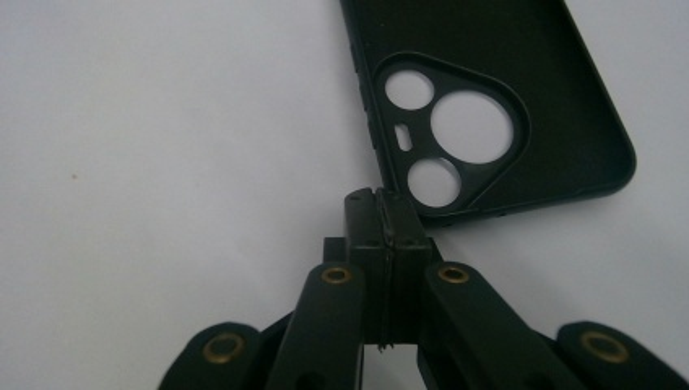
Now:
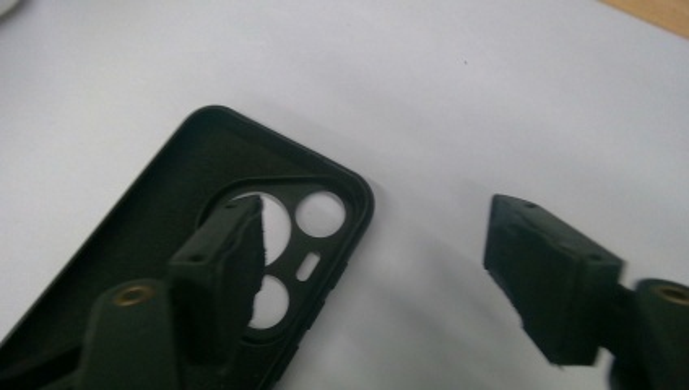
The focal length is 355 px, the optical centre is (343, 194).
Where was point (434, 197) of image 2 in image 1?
out of view
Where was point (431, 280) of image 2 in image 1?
out of view
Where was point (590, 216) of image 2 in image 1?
out of view
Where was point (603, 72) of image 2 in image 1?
out of view
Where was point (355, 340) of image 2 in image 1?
out of view
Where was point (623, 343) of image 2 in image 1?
on the gripper
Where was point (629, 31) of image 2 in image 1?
out of view
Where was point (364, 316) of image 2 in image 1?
out of view
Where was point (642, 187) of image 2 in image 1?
out of view
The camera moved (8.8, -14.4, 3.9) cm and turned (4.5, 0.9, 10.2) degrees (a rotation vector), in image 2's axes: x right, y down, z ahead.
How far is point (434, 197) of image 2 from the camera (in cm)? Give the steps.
Match in image 1: out of view, so can't triangulate
Depth ≈ 13.0 cm
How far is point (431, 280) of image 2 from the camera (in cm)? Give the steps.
Match in image 1: out of view, so can't triangulate
Depth ≈ 12.0 cm
